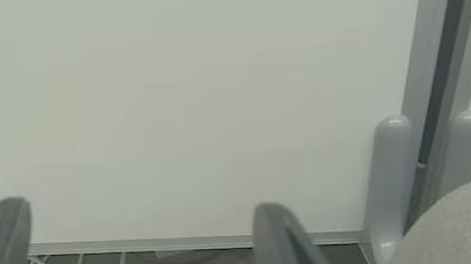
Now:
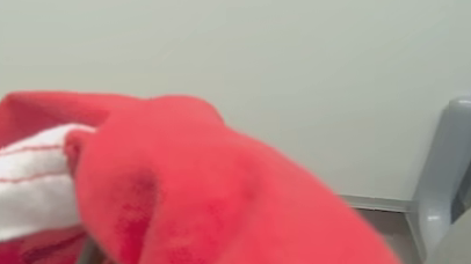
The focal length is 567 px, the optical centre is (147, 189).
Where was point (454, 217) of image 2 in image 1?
[402, 240]
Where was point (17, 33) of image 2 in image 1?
out of view
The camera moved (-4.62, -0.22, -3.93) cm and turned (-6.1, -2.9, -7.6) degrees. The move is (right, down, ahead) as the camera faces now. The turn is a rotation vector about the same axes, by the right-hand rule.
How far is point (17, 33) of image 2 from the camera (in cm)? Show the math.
Match in image 1: out of view, so can't triangulate
Depth ~ 69.0 cm
